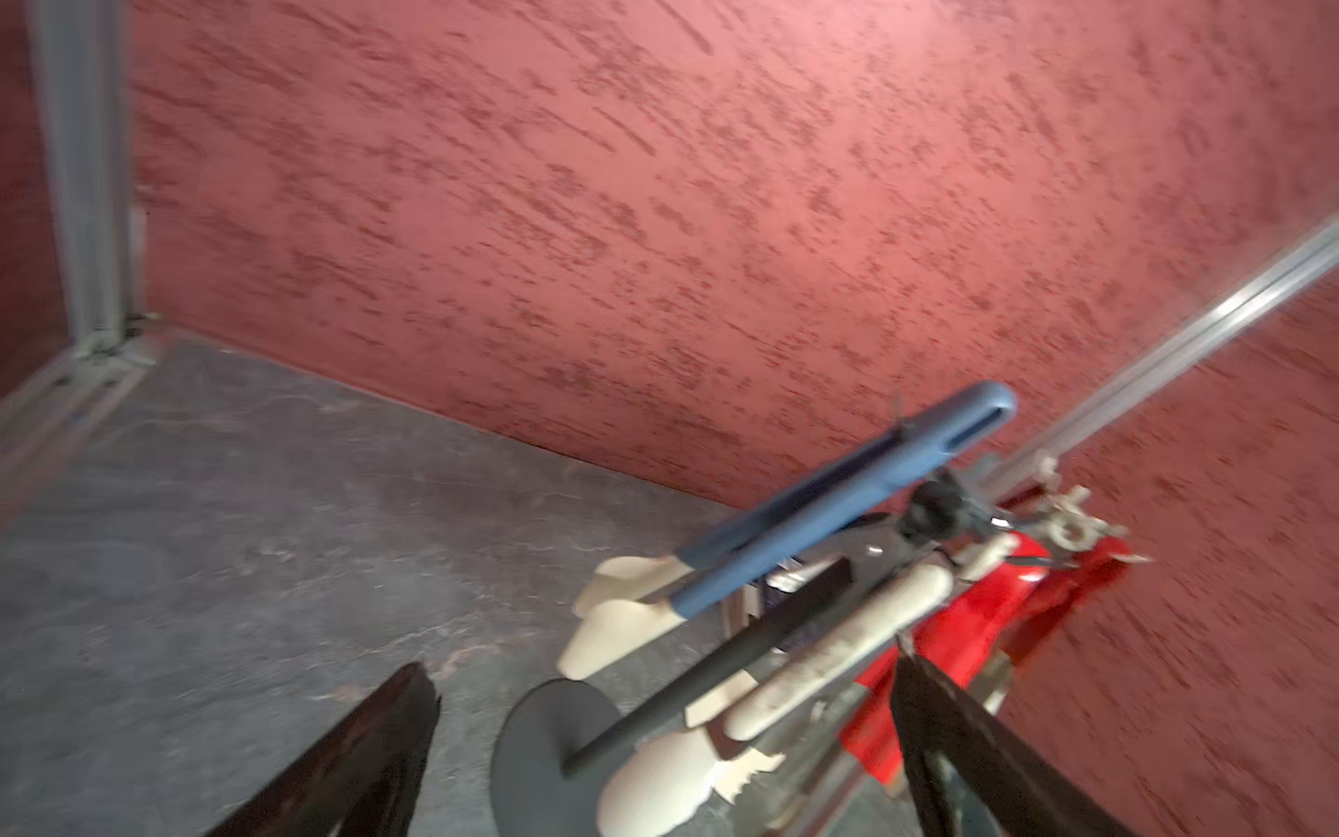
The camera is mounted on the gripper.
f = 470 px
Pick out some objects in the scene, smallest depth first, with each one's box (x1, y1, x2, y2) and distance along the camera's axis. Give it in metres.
- red utensil: [840, 534, 1049, 784], 0.199 m
- white spoon: [597, 564, 954, 837], 0.230 m

